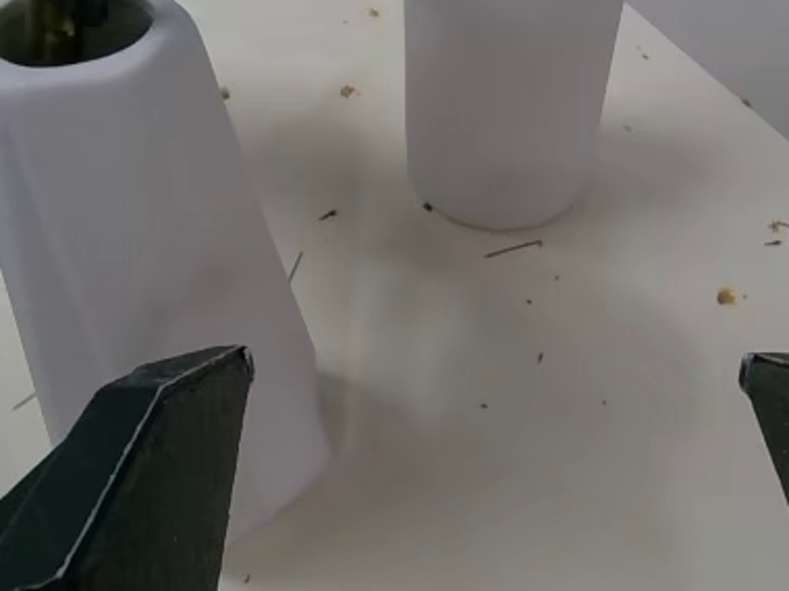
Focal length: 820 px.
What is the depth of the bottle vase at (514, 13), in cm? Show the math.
Physical span ≈ 7.4 cm
Endpoints: (403, 13), (621, 13)
Span in the image = 621 - 403 = 218 px
Depth = focal length × physical span / span in the image = 820 × 7.4 / 218 = 27.8 cm
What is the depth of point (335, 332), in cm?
30.1
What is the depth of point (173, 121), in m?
0.158
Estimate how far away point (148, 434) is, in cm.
7.1
